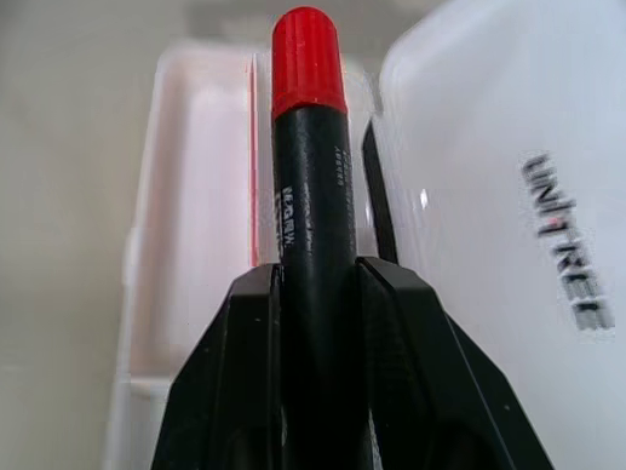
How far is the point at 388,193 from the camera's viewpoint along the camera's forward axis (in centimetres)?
19.8

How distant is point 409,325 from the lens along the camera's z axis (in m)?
0.07

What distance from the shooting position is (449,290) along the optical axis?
171 millimetres

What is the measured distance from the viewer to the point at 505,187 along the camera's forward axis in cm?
16.7

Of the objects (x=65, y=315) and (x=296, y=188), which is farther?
(x=65, y=315)

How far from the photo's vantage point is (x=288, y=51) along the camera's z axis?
0.11 metres

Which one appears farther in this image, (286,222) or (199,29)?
(199,29)

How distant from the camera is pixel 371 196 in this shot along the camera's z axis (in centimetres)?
19.4

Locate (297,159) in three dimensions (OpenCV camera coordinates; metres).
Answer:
(-0.003, -0.016, 0.100)

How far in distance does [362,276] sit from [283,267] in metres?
0.02

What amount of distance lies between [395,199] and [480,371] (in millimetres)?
135

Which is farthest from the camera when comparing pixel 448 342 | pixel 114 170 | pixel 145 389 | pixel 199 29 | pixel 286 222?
pixel 199 29

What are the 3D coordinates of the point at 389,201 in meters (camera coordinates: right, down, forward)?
(0.030, -0.013, 0.194)

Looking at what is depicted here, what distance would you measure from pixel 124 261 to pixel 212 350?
0.11 metres

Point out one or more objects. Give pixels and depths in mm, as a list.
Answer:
- red marker [308, 139]: 101 mm

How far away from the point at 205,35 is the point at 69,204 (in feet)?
0.39

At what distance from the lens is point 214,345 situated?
0.225ft

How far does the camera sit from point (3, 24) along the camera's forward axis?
22.0 cm
